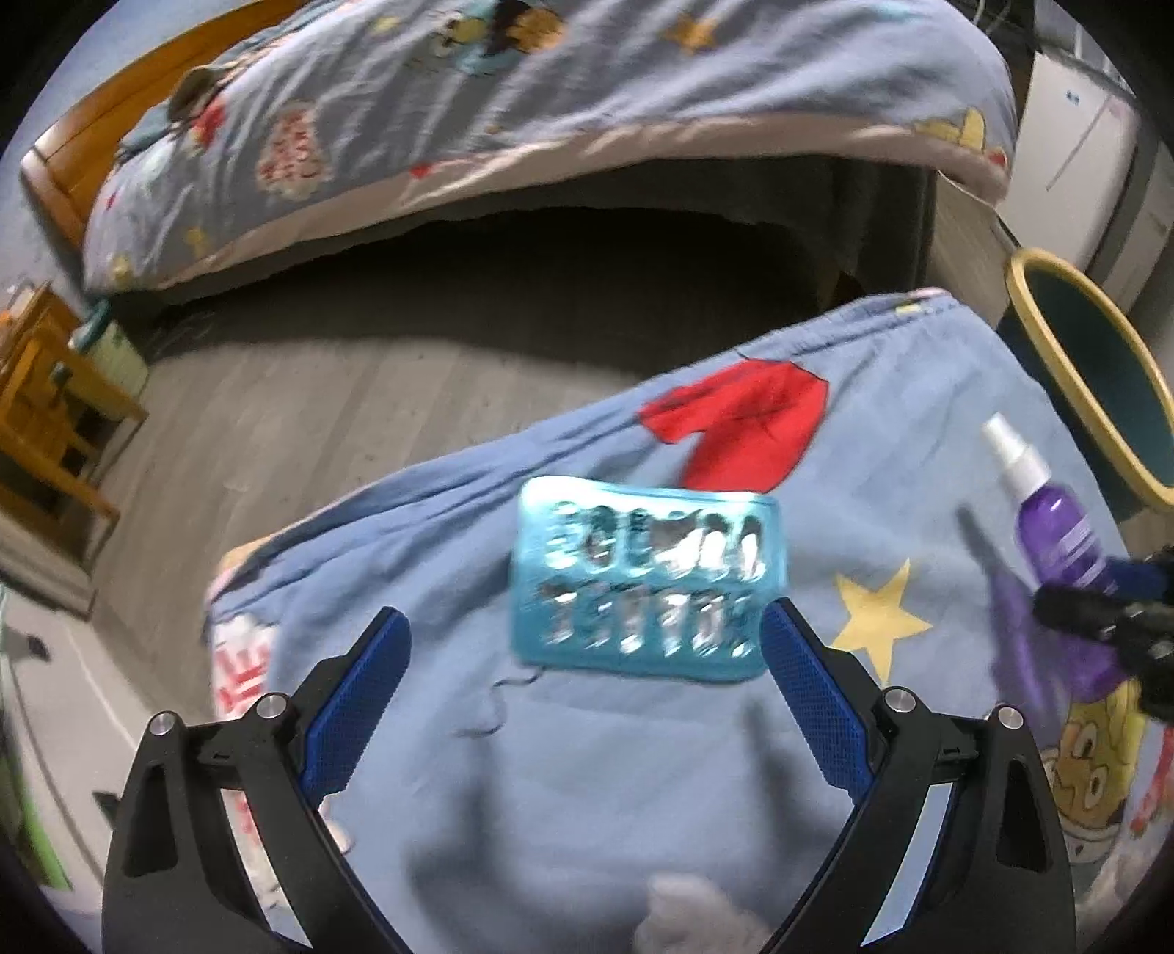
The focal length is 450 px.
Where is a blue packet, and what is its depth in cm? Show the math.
Position in the image: (629, 581)
Edges: (640, 674), (656, 488)
Span in the image = √((656 − 640)² + (674 − 488)²) = 187 px
Physical span ≈ 6.8 cm
Depth = focal length × physical span ÷ span in the image = 450 × 6.8 ÷ 187 = 16.4 cm
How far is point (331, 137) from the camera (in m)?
0.371
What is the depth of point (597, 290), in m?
0.585
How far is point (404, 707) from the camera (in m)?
0.153
